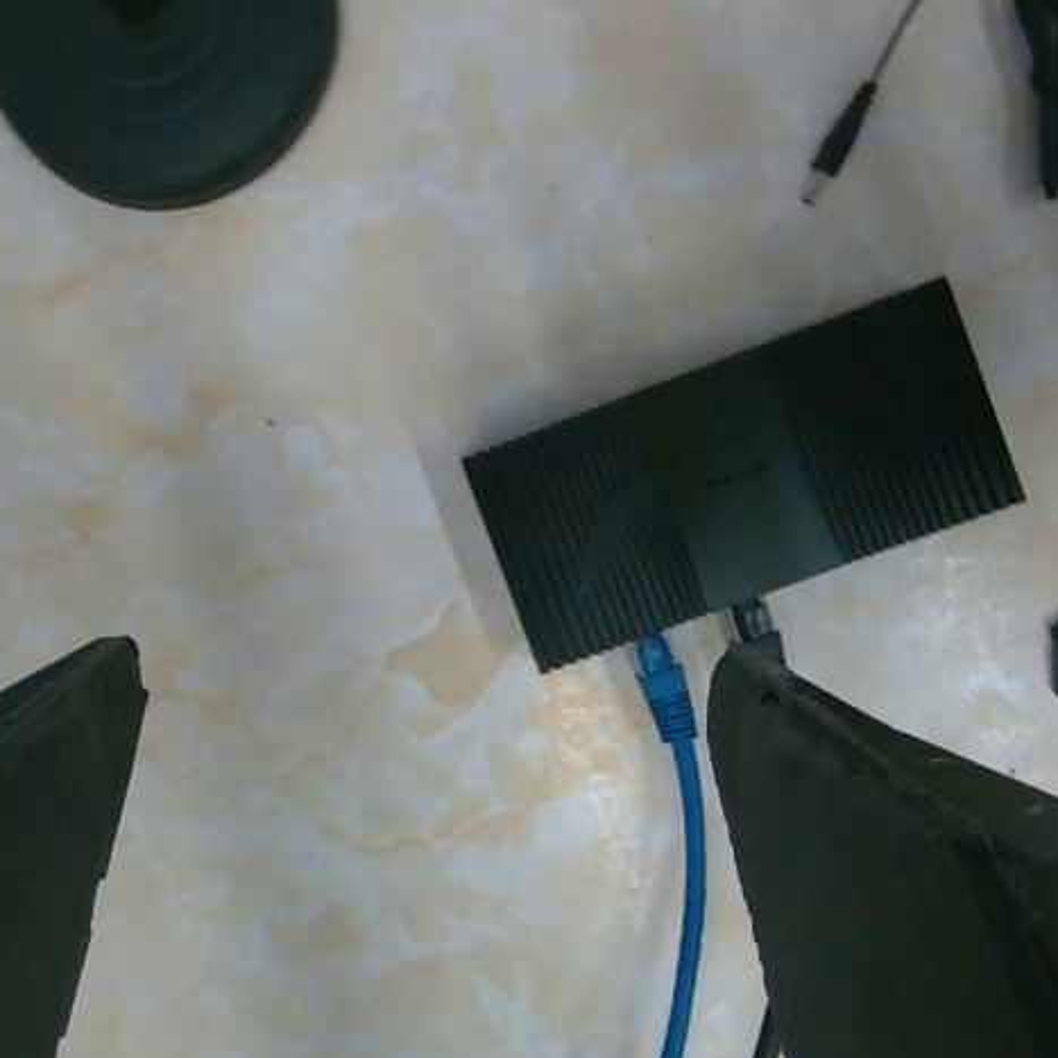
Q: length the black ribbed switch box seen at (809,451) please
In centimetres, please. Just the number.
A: 13.6
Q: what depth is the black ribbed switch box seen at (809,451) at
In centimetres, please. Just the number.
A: 26.4
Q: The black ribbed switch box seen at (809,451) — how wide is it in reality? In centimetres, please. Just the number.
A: 6.3
